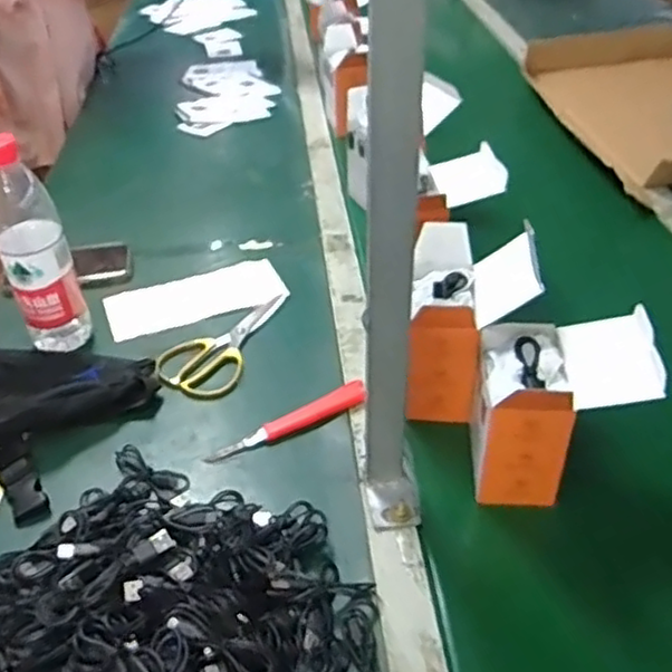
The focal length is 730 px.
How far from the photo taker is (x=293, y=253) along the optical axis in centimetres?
90.2

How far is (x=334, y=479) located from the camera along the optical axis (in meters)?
0.626

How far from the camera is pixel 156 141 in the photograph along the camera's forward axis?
1.180 meters

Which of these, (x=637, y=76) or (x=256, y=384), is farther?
(x=637, y=76)

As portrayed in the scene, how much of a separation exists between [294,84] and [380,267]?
98.9 cm

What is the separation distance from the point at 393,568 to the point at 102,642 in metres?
0.216

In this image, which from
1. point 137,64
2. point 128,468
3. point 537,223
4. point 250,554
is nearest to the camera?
point 250,554

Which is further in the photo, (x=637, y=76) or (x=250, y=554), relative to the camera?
(x=637, y=76)

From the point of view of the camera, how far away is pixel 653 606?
0.638 meters

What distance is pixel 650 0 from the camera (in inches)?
69.68

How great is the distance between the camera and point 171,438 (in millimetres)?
666

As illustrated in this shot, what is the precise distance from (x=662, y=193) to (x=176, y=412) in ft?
2.327

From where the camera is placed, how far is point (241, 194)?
105.0 centimetres

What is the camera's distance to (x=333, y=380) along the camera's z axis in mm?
715

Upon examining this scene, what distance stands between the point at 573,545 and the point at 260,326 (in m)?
0.386

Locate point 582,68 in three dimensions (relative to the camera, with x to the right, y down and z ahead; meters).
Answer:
(0.449, -0.488, 1.357)

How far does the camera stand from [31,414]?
640 millimetres

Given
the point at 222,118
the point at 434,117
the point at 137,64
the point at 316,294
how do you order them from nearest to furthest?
the point at 316,294
the point at 434,117
the point at 222,118
the point at 137,64

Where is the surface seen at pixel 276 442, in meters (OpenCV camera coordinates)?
(-0.054, 0.096, 0.659)

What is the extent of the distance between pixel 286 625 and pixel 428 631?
101 mm

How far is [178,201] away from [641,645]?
0.779 metres

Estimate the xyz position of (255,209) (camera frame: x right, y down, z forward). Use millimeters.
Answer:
(-112, -175, 1014)

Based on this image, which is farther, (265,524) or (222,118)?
(222,118)
